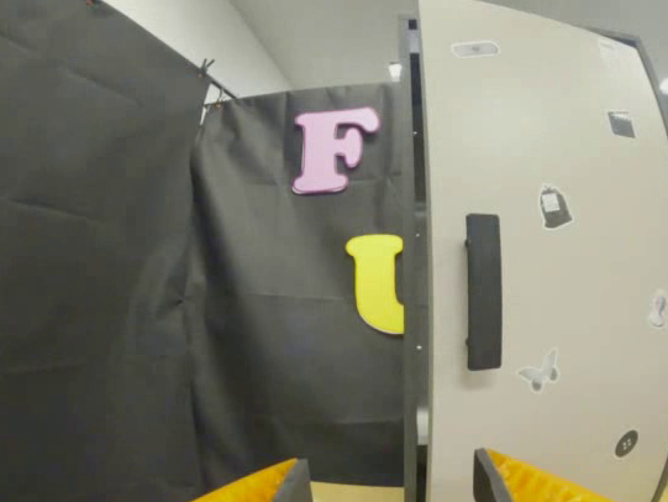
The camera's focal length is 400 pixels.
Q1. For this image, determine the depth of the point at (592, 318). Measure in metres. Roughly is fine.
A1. About 0.33 metres.

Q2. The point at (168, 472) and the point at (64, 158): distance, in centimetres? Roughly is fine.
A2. About 89 centimetres.

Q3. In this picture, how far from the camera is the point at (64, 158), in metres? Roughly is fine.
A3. About 0.71 metres.

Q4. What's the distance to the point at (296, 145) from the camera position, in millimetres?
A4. About 1204 millimetres.

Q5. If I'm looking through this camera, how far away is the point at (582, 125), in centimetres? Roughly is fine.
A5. About 37 centimetres.

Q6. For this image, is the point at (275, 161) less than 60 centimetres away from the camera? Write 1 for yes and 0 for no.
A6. 0

